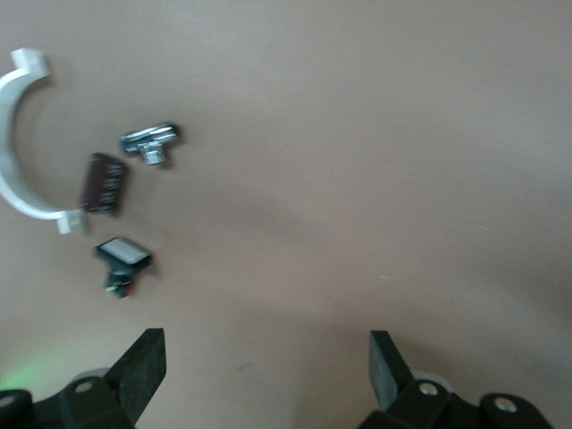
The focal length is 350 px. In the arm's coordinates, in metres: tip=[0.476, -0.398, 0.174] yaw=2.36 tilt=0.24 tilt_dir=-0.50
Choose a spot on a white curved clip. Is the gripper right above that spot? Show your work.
White curved clip: pixel (5, 147)
Where the gripper would land: (321, 253)
Offset right in the image ≈ -0.373 m
Offset up in the image ≈ 0.115 m
Image right, in the arm's axes = (cos(yaw), sin(yaw)) = (cos(2.36), sin(2.36)) = (-0.710, 0.704)
Image up, in the arm's axes = (-sin(yaw), cos(yaw)) = (-0.704, -0.710)
Move = offset right × image right + offset up × image up = -0.373 × (-0.710, 0.704) + 0.115 × (-0.704, -0.710) = (0.184, -0.344) m
New position = tip + move = (0.476, -0.398) + (0.184, -0.344) = (0.660, -0.742) m
Length of the move = √(0.184² + (-0.344)²) = 0.390 m
Lined up (within 0.02 m)? 0.390 ≥ 0.02, so no
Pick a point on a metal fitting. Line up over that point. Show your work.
Metal fitting: pixel (150, 144)
Where the gripper would land: (321, 253)
Offset right in the image ≈ -0.167 m
Offset up in the image ≈ 0.110 m
Image right, in the arm's axes = (cos(yaw), sin(yaw)) = (cos(2.36), sin(2.36)) = (-0.710, 0.704)
Image up, in the arm's axes = (-sin(yaw), cos(yaw)) = (-0.704, -0.710)
Move = offset right × image right + offset up × image up = -0.167 × (-0.710, 0.704) + 0.110 × (-0.704, -0.710) = (0.041, -0.196) m
New position = tip + move = (0.476, -0.398) + (0.041, -0.196) = (0.517, -0.594) m
Length of the move = √(0.041² + (-0.196)²) = 0.200 m
Lined up already (within 0.02 m)? 0.200 ≥ 0.02, so no
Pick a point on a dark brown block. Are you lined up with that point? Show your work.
Dark brown block: pixel (105, 183)
Where the gripper would land: (321, 253)
Offset right in the image ≈ -0.223 m
Offset up in the image ≈ 0.072 m
Image right, in the arm's axes = (cos(yaw), sin(yaw)) = (cos(2.36), sin(2.36)) = (-0.710, 0.704)
Image up, in the arm's axes = (-sin(yaw), cos(yaw)) = (-0.704, -0.710)
Move = offset right × image right + offset up × image up = -0.223 × (-0.710, 0.704) + 0.072 × (-0.704, -0.710) = (0.108, -0.208) m
New position = tip + move = (0.476, -0.398) + (0.108, -0.208) = (0.584, -0.606) m
Length of the move = √(0.108² + (-0.208)²) = 0.234 m
Lined up (within 0.02 m)? 0.234 ≥ 0.02, so no
